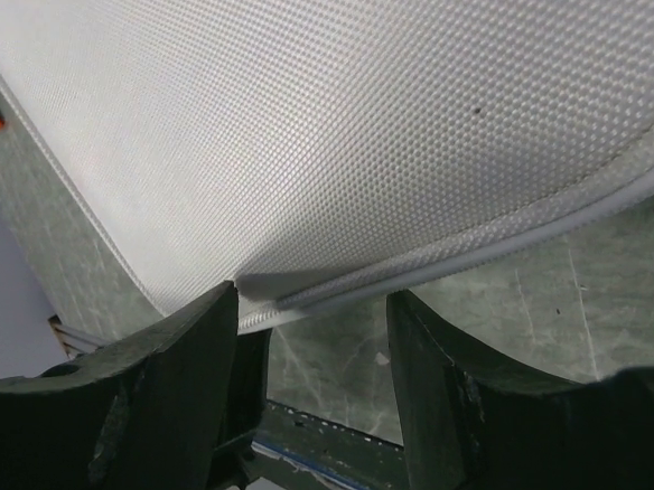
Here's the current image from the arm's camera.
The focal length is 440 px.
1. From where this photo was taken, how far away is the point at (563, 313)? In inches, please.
Around 7.2 in
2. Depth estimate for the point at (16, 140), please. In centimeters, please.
Around 49.1 cm
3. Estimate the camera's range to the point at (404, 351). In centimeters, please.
Around 10.8 cm
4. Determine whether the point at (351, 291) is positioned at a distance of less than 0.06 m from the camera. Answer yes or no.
No
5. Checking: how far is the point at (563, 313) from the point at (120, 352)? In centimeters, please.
Around 17.0 cm
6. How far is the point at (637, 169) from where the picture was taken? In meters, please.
Around 0.076 m
